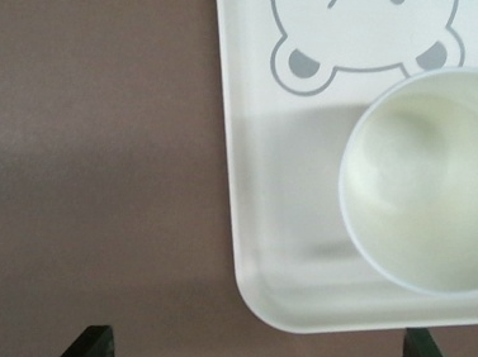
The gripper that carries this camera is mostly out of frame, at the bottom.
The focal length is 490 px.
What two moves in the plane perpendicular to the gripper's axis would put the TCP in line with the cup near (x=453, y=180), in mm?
Shift 91 mm to the right and 49 mm up.
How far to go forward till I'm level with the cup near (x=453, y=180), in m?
0.08 m in the pointing direction.
